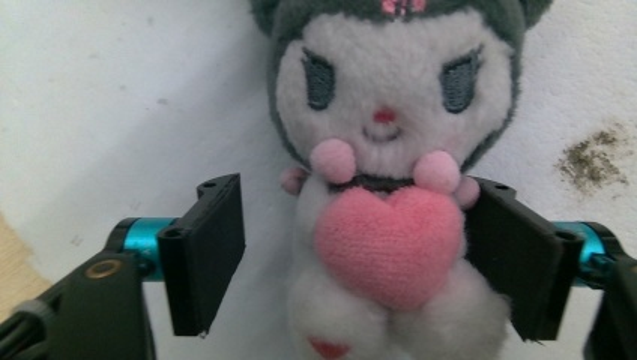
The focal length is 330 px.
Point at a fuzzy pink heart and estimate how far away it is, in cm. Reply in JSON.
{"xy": [388, 240], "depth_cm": 5.3}
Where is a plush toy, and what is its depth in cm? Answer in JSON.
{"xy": [394, 71], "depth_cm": 5.5}
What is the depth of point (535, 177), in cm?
11.3
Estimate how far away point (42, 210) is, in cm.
12.2
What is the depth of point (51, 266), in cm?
12.1
